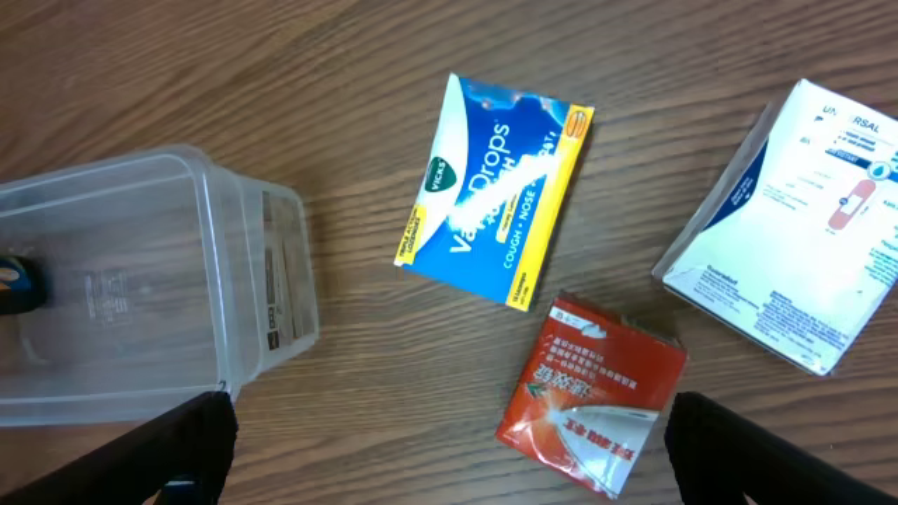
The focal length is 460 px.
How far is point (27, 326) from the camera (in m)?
0.391
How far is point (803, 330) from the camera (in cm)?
20.0
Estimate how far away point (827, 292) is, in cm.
19.7
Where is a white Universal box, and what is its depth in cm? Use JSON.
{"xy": [780, 258], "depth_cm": 20.4}
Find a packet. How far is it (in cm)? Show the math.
Location: (599, 376)
Edges: (557, 469), (624, 322)
Apparent span = √((624 - 557)² + (469 - 322)²) = 162 px
Actual span ≈ 8.6 cm
Distance = focal length · actual span / apparent span = 460 · 8.6 / 162 = 24.4 cm
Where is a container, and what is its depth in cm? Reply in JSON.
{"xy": [163, 239], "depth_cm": 34.8}
